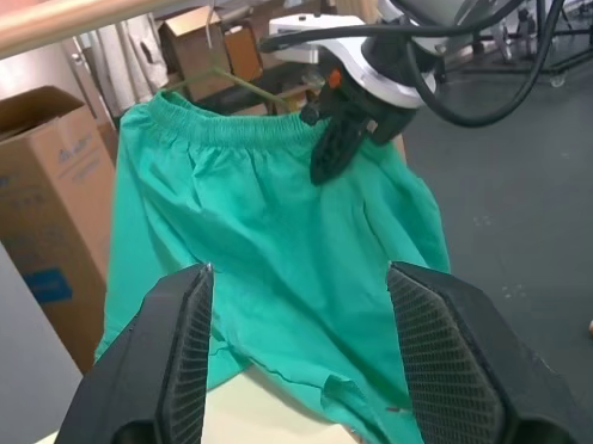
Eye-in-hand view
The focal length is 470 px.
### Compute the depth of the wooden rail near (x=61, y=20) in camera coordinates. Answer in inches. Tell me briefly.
The depth is 13.0 inches.

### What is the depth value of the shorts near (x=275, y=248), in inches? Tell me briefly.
Around 16.3 inches.

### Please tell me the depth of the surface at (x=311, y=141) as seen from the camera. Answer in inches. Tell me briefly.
About 15.4 inches.

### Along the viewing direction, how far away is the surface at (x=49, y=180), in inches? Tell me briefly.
It's about 39.3 inches away.

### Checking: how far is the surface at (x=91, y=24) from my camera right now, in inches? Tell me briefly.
Depth: 13.5 inches.

